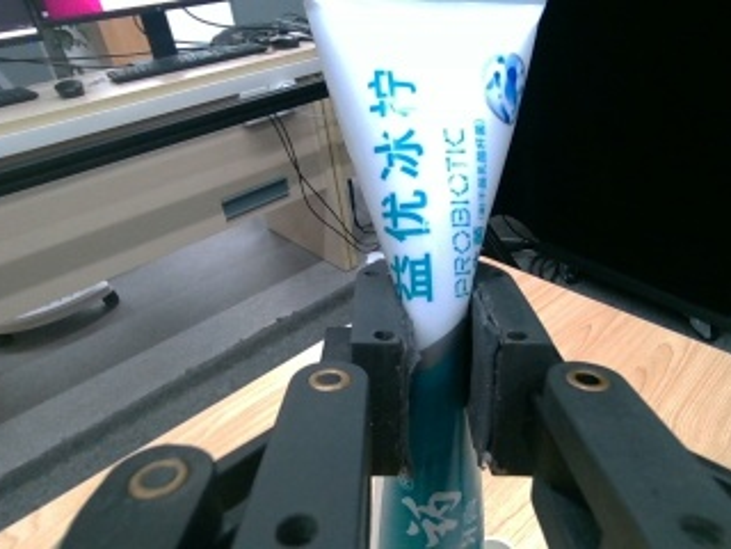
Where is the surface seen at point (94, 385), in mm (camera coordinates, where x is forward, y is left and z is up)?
(1424, 769, -315)

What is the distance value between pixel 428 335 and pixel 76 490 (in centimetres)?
40.4

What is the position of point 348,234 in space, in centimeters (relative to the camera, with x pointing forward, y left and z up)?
(165.5, 5.6, 13.3)

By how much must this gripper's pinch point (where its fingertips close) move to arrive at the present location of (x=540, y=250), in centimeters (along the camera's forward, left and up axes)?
(140.0, -52.6, 8.1)

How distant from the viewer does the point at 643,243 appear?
1200mm

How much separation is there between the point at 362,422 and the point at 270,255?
1903 mm

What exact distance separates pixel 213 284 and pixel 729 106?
1.56m

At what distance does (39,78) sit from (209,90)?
60.2cm

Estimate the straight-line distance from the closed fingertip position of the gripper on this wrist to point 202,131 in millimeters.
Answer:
946

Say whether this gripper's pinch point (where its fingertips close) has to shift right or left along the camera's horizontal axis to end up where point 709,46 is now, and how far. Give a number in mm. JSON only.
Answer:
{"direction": "right", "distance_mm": 609}

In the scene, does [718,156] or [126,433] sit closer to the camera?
[718,156]

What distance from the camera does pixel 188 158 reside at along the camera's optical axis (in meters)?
1.29

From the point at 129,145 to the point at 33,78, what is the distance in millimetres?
815

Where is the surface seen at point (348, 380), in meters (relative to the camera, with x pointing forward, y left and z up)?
(0.071, 0.002, -0.015)

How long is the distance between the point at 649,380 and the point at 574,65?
3.121 feet

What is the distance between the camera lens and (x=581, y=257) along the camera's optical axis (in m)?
1.39

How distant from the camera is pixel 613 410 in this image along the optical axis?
64 millimetres

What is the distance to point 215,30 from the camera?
1690mm

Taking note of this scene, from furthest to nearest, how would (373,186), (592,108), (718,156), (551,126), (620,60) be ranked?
(551,126), (592,108), (620,60), (718,156), (373,186)

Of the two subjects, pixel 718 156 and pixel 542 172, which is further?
pixel 542 172

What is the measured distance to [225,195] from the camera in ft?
4.54

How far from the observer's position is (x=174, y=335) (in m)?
1.58

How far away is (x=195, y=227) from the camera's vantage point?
1.36m

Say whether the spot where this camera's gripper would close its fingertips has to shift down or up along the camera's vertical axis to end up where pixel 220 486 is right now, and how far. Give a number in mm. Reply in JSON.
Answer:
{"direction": "down", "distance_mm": 19}

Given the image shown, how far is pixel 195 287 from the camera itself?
5.907 ft

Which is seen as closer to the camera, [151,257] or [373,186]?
[373,186]

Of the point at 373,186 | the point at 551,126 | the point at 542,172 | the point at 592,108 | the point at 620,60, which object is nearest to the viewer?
the point at 373,186
